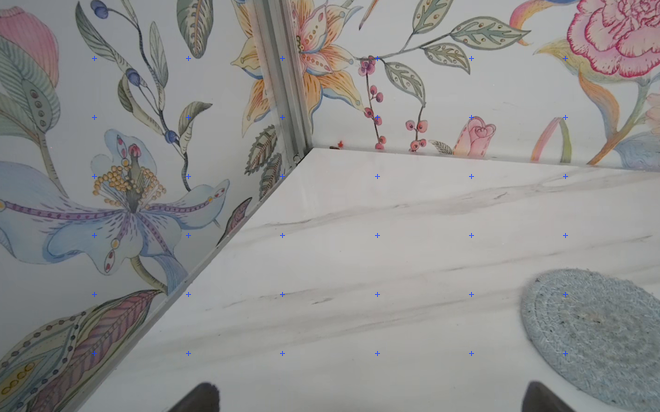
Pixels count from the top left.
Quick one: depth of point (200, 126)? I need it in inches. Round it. about 15 inches
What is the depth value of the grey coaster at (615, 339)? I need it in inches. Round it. about 7 inches
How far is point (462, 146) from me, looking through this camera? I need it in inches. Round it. about 18 inches
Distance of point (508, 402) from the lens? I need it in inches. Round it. about 7 inches
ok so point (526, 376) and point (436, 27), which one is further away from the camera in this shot point (436, 27)
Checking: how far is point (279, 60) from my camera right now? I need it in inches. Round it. about 19 inches
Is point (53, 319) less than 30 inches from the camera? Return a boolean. true
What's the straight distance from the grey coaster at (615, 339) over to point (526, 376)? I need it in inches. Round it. about 3 inches
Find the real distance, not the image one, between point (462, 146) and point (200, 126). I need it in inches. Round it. about 14 inches
